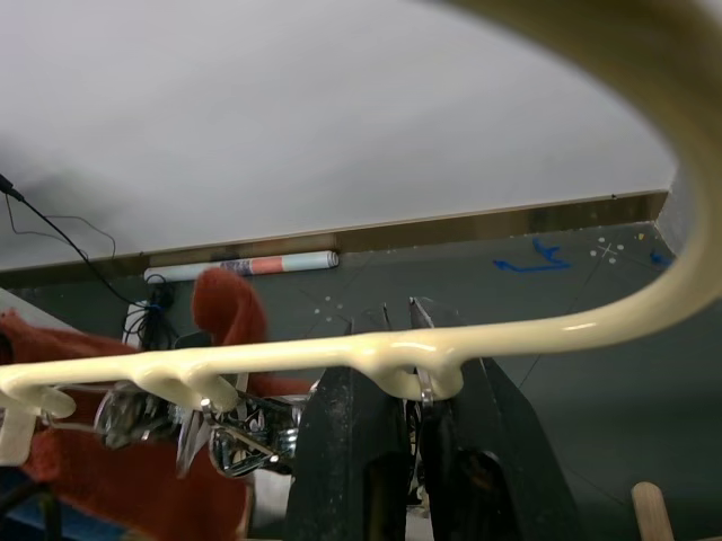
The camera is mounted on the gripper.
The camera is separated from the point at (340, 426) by 63 mm.
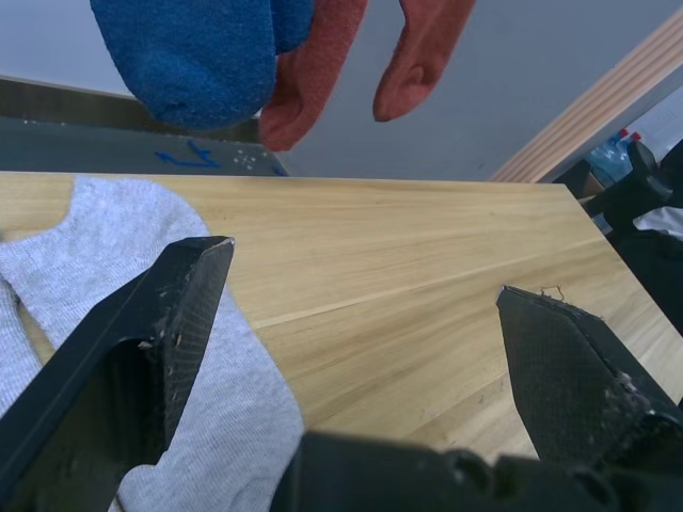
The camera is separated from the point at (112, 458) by 64 mm.
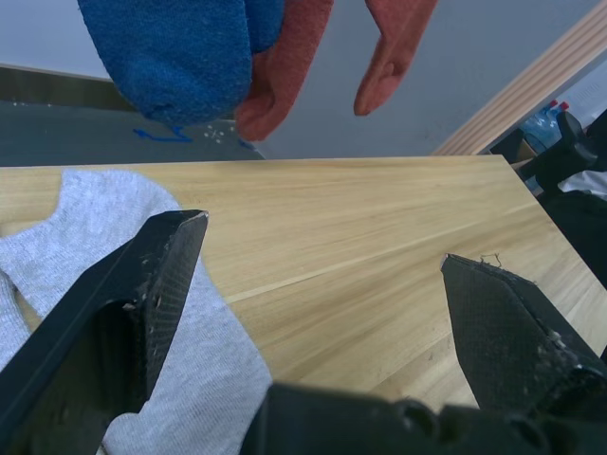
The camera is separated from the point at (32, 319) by 169 mm.
